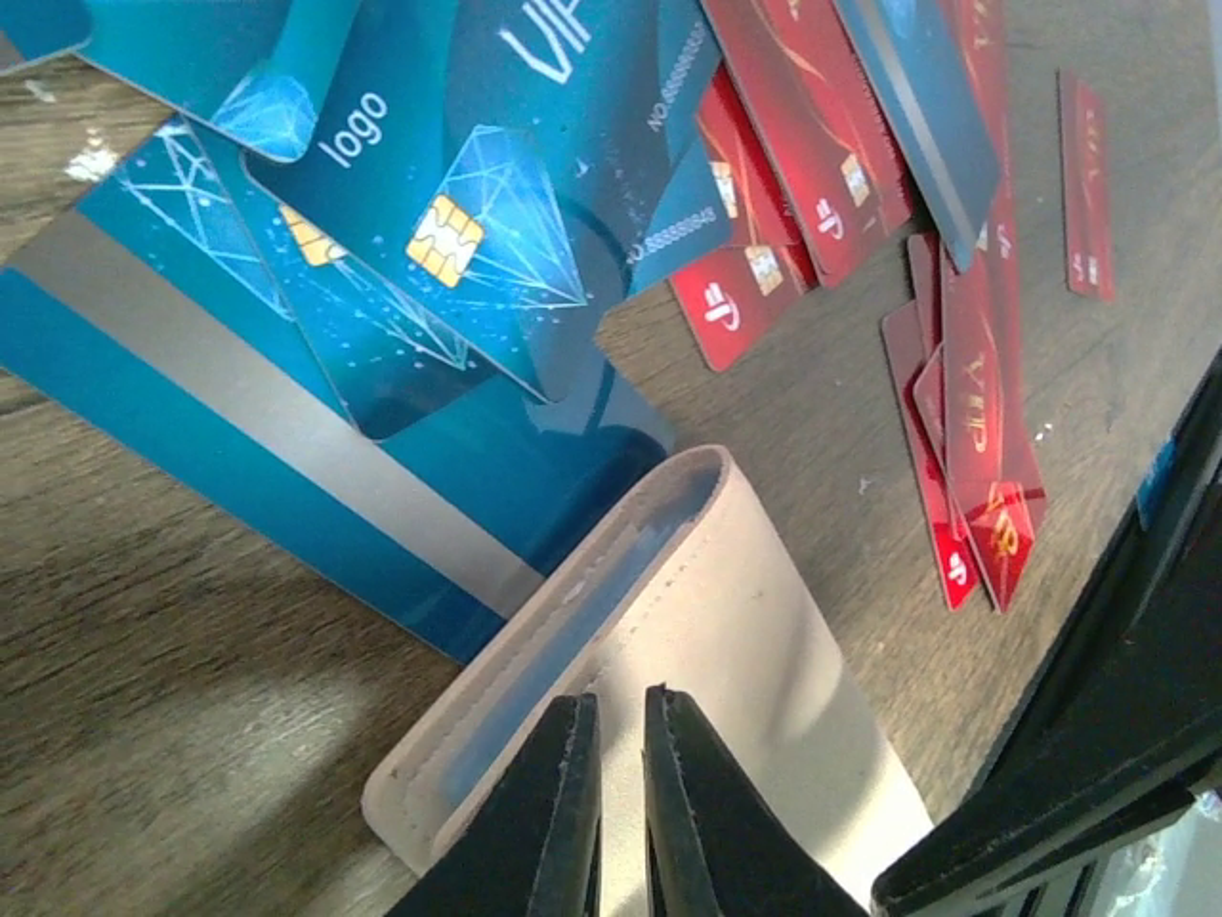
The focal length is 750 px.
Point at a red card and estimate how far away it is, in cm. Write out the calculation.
Position in the image: (1083, 123)
Edge pixels: (1080, 80), (1091, 295)
Size in the image = √((1091 − 1080)² + (295 − 80)²) = 215 px
Real size ≈ 8.7 cm
Depth = focal length × real size ÷ size in the image = 750 × 8.7 ÷ 215 = 30.3 cm
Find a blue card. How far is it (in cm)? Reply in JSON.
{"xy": [249, 67], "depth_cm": 8.7}
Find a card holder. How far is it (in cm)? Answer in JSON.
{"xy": [680, 593], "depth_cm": 10.9}
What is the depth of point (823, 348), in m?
0.170
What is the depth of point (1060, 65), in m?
0.284
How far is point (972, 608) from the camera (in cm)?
22.0
